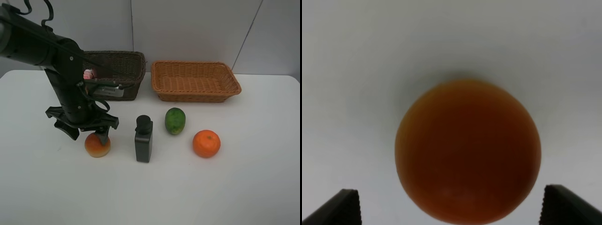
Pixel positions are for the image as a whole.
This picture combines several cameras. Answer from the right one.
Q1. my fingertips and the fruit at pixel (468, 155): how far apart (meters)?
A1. 0.02 metres

